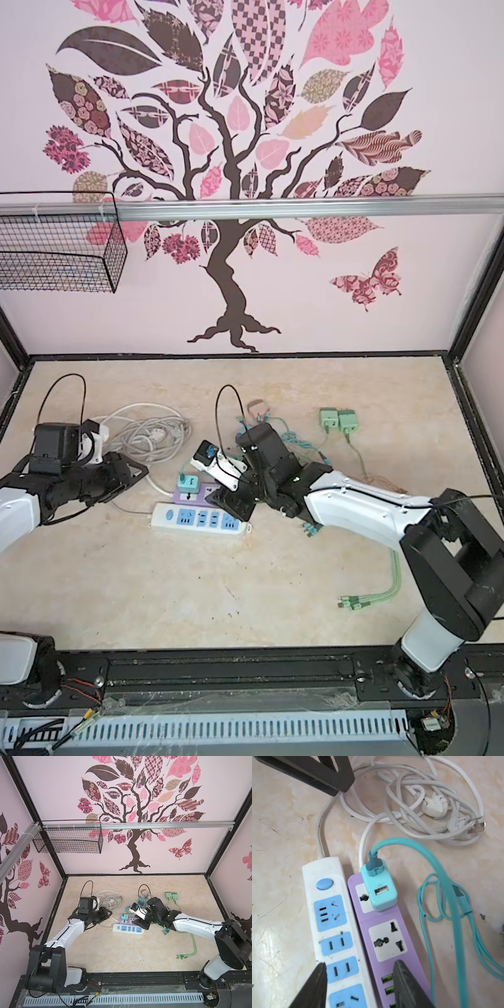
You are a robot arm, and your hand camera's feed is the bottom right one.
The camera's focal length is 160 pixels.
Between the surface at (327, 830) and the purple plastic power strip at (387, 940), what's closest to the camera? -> purple plastic power strip at (387, 940)
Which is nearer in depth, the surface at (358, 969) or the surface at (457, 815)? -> surface at (358, 969)
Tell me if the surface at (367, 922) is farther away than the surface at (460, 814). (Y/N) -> N.
